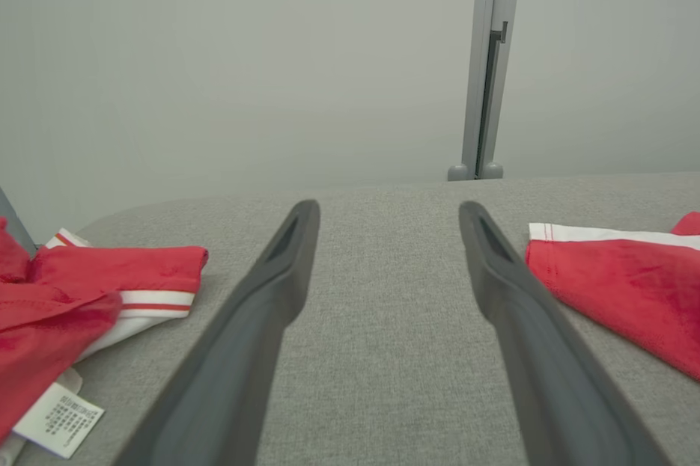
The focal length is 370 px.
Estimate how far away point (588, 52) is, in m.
0.627
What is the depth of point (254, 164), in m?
0.703
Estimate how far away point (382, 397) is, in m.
0.197
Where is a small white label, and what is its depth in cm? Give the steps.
Pixel: (57, 423)
Endpoints: (33, 405), (85, 436)
Span in the image = sqrt((85 - 33)^2 + (436 - 405)^2) = 61 px
True span: about 3.0 cm
Distance = focal length * true span / span in the image = 370 * 3.0 / 61 = 18.2 cm
